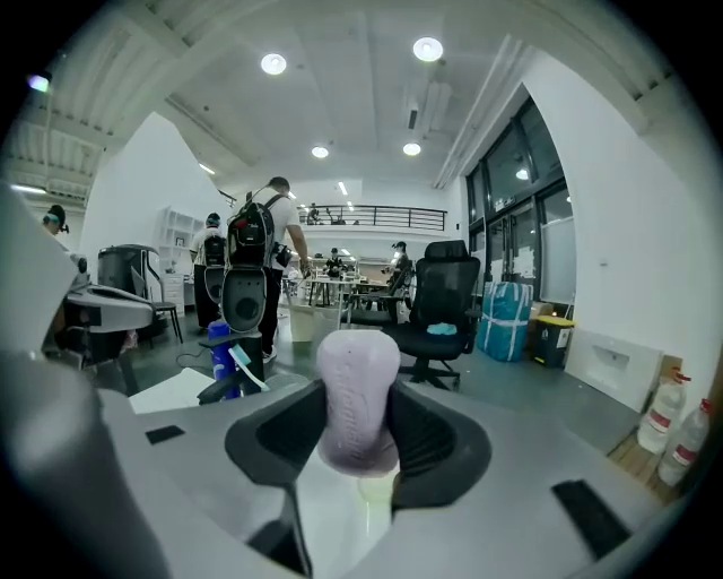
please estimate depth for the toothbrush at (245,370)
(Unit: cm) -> 21.3
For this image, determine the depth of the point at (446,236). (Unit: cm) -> 495.9
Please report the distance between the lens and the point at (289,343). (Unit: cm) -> 185.0
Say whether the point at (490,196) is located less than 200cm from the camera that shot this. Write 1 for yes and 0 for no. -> 0
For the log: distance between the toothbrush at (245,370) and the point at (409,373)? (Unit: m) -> 1.167
